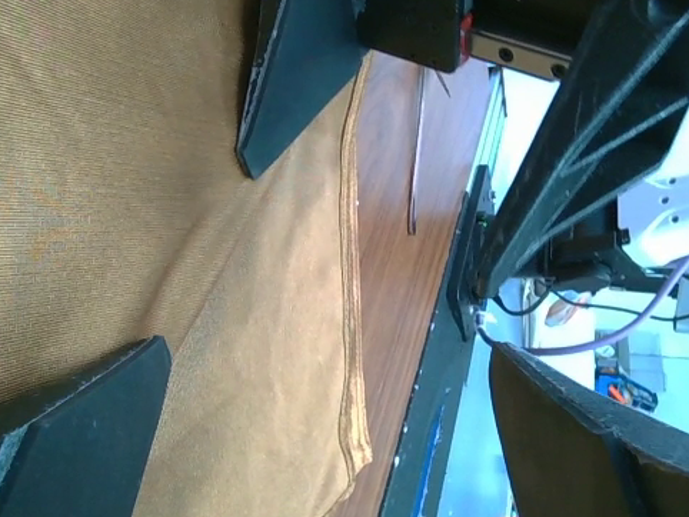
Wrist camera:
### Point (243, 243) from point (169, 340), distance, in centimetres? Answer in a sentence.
Point (243, 243) and point (169, 340) are 4.8 cm apart.

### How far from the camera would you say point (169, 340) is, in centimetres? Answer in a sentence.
Point (169, 340) is at a depth of 16.1 cm.

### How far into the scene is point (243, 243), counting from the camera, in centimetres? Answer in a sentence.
In camera coordinates, point (243, 243) has a depth of 19.6 cm.

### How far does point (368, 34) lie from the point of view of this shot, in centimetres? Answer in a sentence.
The z-distance from the camera to point (368, 34) is 21.7 cm.

